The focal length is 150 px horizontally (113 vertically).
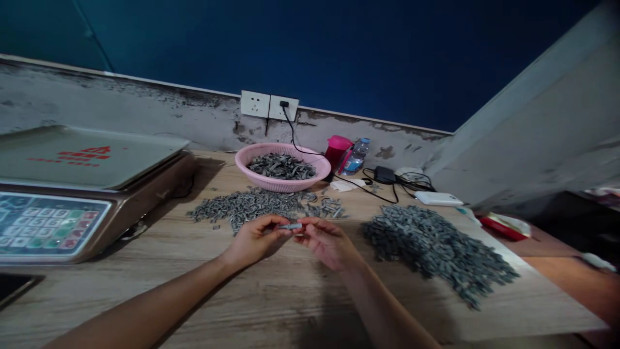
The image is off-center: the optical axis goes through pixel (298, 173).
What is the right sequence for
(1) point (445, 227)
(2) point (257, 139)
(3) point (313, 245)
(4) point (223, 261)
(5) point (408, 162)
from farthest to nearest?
(5) point (408, 162), (2) point (257, 139), (1) point (445, 227), (3) point (313, 245), (4) point (223, 261)

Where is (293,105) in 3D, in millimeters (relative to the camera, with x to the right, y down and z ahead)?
(-17, -288, 486)

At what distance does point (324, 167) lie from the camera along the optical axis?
494mm

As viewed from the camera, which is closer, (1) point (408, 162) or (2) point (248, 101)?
(2) point (248, 101)

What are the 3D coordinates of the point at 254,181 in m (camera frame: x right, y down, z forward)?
(-0.125, 0.030, 0.437)

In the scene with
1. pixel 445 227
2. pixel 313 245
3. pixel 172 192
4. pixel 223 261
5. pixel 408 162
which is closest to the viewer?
pixel 223 261

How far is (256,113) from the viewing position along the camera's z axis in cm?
50.1

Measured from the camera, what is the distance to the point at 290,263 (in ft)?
0.93

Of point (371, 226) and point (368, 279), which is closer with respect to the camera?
point (368, 279)

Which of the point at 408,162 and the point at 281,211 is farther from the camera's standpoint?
the point at 408,162

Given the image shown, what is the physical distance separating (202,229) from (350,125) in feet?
1.95

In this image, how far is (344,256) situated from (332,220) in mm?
167

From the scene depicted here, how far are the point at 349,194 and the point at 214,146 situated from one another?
56.1cm

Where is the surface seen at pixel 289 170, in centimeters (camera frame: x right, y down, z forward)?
(-3.2, -1.5, 52.5)

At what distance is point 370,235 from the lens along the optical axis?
36.4cm

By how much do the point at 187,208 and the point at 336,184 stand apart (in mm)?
426

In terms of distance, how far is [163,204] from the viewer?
345 millimetres

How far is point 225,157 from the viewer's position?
582 millimetres

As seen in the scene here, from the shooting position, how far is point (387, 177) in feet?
1.99

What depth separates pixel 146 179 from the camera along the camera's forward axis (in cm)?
31.7

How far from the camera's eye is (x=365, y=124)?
0.55 m

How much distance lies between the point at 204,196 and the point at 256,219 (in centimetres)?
22.5

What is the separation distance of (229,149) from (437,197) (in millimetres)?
836
